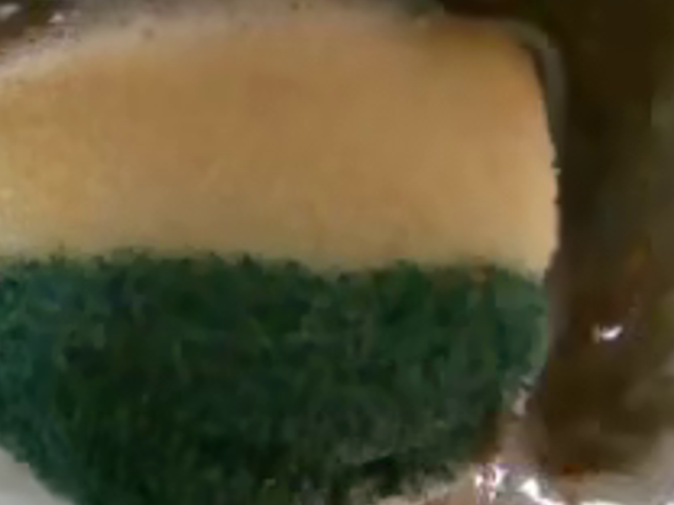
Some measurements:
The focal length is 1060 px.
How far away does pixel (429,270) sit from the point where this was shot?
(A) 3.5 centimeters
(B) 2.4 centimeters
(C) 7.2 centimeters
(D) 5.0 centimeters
C
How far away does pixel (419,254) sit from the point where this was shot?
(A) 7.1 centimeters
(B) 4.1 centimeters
A
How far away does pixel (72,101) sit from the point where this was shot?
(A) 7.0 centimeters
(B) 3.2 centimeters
A
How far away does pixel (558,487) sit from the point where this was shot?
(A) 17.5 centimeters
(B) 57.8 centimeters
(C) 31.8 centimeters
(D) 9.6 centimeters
D
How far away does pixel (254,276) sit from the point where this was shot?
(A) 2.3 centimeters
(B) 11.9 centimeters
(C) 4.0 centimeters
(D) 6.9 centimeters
D
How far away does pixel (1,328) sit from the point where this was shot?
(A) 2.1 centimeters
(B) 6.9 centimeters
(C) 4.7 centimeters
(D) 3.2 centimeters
B
